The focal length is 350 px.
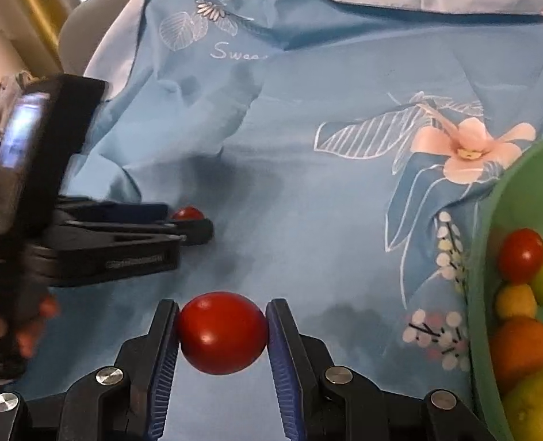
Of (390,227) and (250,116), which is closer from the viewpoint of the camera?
(390,227)

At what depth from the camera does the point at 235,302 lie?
11.1 cm

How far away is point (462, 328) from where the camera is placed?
14.0 cm

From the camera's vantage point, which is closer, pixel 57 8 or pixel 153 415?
pixel 153 415

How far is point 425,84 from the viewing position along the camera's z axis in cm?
32.4

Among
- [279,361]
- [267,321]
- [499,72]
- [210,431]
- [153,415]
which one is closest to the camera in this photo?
[153,415]

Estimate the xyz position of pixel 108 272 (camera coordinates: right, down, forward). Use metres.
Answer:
(-0.078, 0.026, 0.158)

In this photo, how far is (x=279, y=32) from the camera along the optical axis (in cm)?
46.2

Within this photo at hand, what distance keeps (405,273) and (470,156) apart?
102 mm

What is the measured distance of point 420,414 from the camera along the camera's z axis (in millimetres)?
69

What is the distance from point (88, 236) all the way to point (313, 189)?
171 millimetres

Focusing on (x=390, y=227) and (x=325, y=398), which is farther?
(x=390, y=227)

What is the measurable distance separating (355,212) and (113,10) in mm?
574

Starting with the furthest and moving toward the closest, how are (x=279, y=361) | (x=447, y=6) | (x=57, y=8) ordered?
(x=57, y=8) → (x=447, y=6) → (x=279, y=361)

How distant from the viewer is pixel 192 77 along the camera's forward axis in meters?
0.480

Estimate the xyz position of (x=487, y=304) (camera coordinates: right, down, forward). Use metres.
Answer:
(0.111, 0.042, 0.153)

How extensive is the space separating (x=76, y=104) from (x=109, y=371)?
0.122 metres

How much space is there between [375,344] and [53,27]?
127.0 cm

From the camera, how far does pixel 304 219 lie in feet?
0.853

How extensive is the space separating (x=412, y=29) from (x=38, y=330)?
547 millimetres

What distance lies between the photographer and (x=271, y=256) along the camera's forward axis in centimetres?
24.8

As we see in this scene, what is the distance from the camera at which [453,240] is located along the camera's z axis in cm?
17.5

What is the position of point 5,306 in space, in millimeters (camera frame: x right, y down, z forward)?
(-133, 45, 139)
